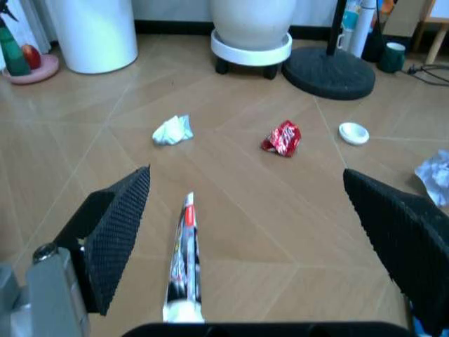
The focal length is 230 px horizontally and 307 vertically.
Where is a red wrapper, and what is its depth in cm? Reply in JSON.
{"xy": [283, 140], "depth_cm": 68.9}
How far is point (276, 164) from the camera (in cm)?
68.3
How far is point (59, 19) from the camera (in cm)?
94.5
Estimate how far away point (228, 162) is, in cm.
68.6
